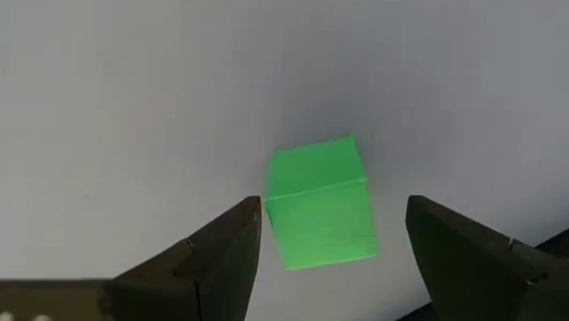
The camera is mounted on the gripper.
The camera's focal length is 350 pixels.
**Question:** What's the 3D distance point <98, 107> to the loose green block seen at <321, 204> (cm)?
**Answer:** The 3D distance between point <98, 107> and the loose green block seen at <321, 204> comes to 8.6 cm.

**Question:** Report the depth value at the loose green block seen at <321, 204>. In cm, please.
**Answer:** The range from the camera to the loose green block seen at <321, 204> is 10.2 cm.

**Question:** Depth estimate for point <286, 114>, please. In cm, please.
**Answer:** Point <286, 114> appears at a camera distance of 11.8 cm.

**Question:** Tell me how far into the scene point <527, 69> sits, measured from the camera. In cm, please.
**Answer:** The camera is separated from point <527, 69> by 10.4 cm.

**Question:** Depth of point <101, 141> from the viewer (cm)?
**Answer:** Relative to the camera, point <101, 141> sits at a depth of 13.0 cm.

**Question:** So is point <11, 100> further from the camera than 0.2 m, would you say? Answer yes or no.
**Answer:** no

